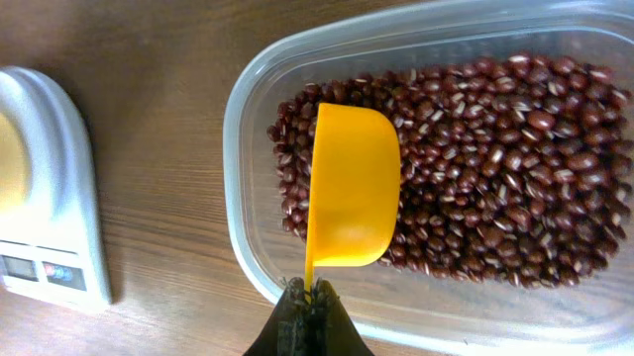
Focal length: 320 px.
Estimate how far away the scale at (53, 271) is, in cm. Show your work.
Real size ≈ 20.9 cm
Opposite edges: (55, 83), (55, 303)
Size in pixels = 303 − 83 = 220 px
Distance = focal length × real size / size in pixels = 320 × 20.9 / 220 = 30.4 cm
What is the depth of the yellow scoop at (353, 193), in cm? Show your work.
Real size ≈ 5.7 cm
Opposite edges: (348, 266), (361, 107)
Size in pixels = √((361 − 348)² + (266 − 107)²) = 160 px
Distance = focal length × real size / size in pixels = 320 × 5.7 / 160 = 11.4 cm
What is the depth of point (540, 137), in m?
0.12
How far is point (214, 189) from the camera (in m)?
0.24
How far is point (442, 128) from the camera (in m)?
0.13
